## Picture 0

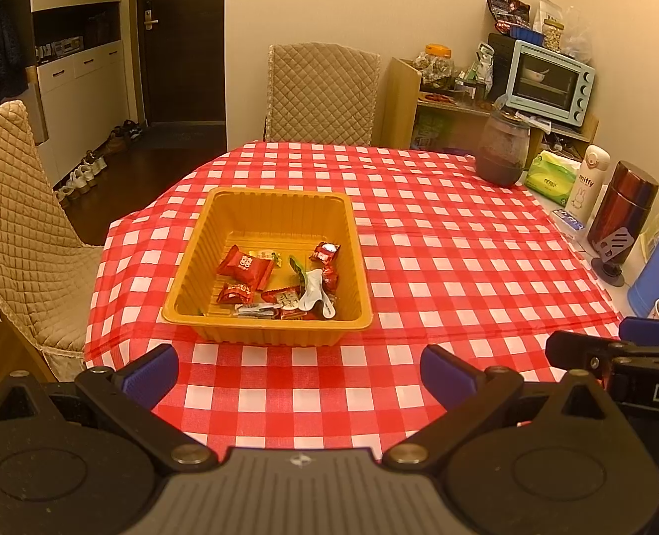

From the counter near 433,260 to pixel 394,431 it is 30.0 cm.
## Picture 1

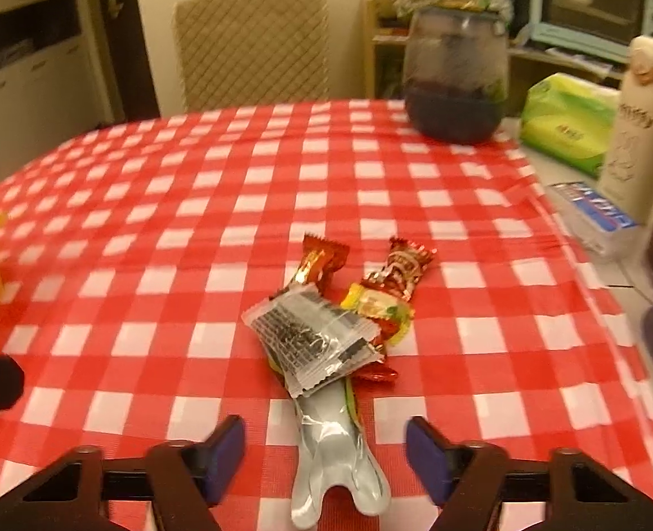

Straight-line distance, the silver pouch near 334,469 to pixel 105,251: 28.3 cm.
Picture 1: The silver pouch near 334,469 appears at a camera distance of 15.9 cm.
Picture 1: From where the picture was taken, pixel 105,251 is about 33.5 cm away.
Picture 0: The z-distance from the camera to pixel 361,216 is 64.3 cm.
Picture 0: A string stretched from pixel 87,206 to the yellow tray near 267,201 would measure 198.6 cm.
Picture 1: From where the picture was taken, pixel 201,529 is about 5.6 cm away.
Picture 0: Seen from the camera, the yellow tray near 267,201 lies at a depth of 55.2 cm.
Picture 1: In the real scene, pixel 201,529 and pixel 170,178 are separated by 43.0 cm, point to point.
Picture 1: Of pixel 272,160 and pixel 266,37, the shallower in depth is pixel 272,160.
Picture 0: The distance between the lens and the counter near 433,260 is 56.7 cm.
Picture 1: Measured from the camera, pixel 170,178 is 43.4 cm away.
